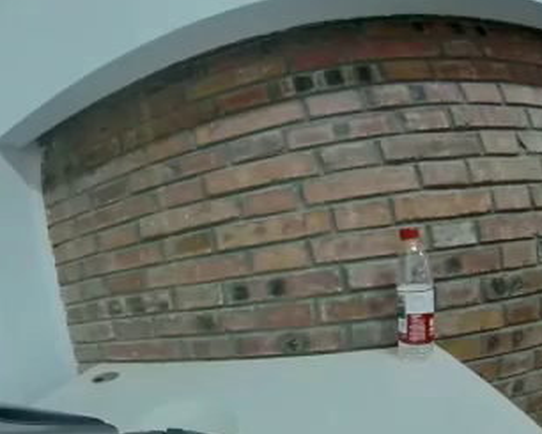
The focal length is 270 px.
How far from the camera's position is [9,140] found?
0.52 meters

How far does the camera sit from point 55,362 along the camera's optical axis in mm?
477

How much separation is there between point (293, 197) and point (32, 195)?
2.286ft

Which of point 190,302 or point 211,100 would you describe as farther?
point 211,100

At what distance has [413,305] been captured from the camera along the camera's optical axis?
0.46 metres

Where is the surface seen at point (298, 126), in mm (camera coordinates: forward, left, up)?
(606, -61, 188)

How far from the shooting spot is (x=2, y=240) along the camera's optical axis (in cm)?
45.5

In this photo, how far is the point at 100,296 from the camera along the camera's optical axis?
565mm

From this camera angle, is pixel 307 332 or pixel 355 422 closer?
pixel 355 422

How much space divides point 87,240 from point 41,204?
0.21 metres

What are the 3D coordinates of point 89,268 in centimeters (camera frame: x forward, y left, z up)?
(57.8, 46.0, -11.0)

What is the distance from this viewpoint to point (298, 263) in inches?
22.12

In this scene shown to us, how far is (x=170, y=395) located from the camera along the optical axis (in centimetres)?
37.4

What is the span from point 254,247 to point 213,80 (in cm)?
39.5

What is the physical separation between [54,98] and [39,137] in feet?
0.86

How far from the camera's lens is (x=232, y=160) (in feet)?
1.97

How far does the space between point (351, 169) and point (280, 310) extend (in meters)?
0.32

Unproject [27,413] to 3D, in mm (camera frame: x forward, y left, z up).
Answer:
(91, 151, -120)

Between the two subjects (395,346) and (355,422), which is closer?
(355,422)

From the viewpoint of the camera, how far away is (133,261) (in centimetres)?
57.7

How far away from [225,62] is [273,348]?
650 mm
